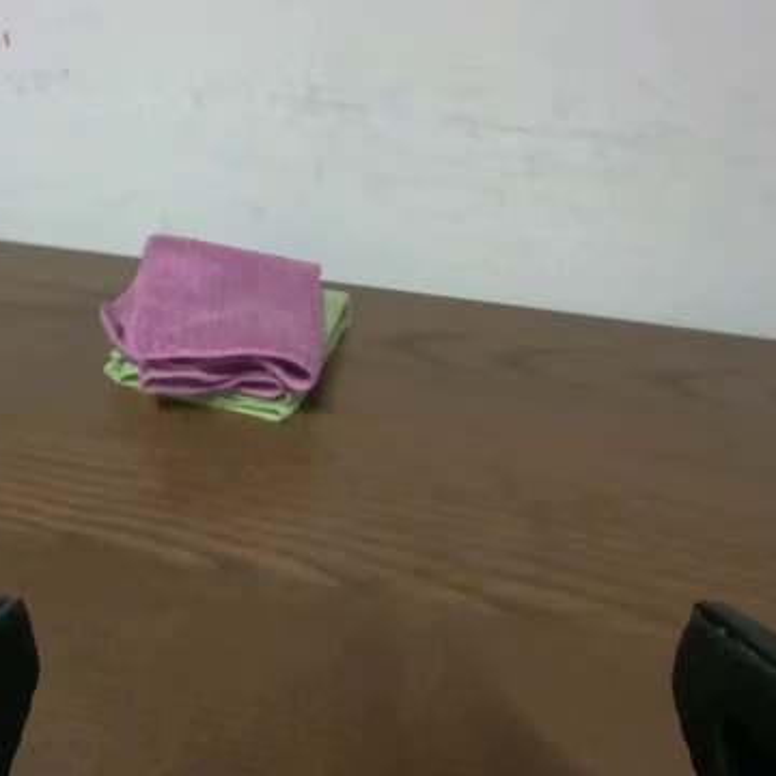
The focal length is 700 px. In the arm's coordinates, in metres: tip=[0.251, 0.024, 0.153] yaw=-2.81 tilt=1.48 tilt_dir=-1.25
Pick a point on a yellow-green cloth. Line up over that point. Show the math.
Yellow-green cloth: at (266, 408)
Spot straight below the gripper: below the picture
Offset right in the picture ≈ -0.038 m
Offset up in the picture ≈ 0.304 m
Picture right, in the arm's axes = (cos(yaw), sin(yaw)) = (cos(-2.81), sin(-2.81)) = (-0.946, -0.326)
Picture up, in the arm's axes = (-sin(yaw), cos(yaw)) = (0.326, -0.946)
Move = offset right · picture right + offset up · picture up = -0.038 · (-0.946, -0.326) + 0.304 · (0.326, -0.946) = (0.135, -0.275) m
Goal = tip + move = (0.251, 0.024) + (0.135, -0.275) = (0.386, -0.251) m
Length of the move = √(0.135² + (-0.275)²) = 0.306 m
Lined up before the move (within 0.02 m)? 0.306 ≥ 0.02, so no
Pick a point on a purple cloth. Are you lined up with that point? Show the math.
Purple cloth: at (212, 320)
Spot straight below the gripper: below the picture
Offset right in the picture ≈ -0.074 m
Offset up in the picture ≈ 0.317 m
Picture right, in the arm's axes = (cos(yaw), sin(yaw)) = (cos(-2.81), sin(-2.81)) = (-0.946, -0.326)
Picture up, in the arm's axes = (-sin(yaw), cos(yaw)) = (0.326, -0.946)
Move = offset right · picture right + offset up · picture up = -0.074 · (-0.946, -0.326) + 0.317 · (0.326, -0.946) = (0.173, -0.276) m
Goal = tip + move = (0.251, 0.024) + (0.173, -0.276) = (0.424, -0.252) m
Length of the move = √(0.173² + (-0.276)²) = 0.326 m
Lined up (within 0.02 m)? 0.326 ≥ 0.02, so no
